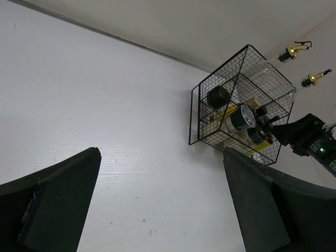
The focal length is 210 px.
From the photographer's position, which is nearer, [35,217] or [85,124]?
[35,217]

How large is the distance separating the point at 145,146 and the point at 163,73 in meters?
0.271

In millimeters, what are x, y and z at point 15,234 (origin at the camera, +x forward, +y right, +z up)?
(68, -52, -36)

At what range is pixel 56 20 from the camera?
19.21 inches

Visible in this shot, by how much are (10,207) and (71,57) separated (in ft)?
1.575

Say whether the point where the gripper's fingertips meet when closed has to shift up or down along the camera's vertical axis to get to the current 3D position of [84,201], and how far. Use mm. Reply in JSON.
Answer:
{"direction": "down", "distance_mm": 28}

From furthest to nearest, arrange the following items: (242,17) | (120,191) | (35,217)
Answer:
(242,17), (120,191), (35,217)

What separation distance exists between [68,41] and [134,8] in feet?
0.636

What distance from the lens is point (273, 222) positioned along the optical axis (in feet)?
0.263

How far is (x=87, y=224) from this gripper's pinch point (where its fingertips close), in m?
0.286

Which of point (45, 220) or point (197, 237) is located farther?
point (197, 237)

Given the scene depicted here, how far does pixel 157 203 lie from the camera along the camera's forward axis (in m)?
0.451

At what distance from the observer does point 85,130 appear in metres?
0.419

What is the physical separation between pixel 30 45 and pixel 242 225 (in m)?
0.505

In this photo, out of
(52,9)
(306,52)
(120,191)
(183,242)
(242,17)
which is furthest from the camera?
(306,52)

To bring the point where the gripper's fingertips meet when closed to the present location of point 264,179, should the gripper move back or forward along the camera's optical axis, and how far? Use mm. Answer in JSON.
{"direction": "back", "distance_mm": 63}

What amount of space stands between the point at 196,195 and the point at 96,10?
54.0 centimetres

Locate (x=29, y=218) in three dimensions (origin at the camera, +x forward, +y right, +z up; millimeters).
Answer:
(75, -52, -33)

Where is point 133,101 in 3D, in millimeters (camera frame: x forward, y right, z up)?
(530, -93, 72)

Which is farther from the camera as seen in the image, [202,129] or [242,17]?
[242,17]

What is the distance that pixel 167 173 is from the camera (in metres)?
0.501

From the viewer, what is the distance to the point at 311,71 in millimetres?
781

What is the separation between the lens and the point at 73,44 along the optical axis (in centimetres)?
48.9

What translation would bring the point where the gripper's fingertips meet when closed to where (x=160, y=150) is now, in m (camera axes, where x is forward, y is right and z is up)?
(0.367, -0.018, -0.036)

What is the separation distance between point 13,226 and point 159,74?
60.5cm

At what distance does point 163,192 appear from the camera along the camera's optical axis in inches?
18.58

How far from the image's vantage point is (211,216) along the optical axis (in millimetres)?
528
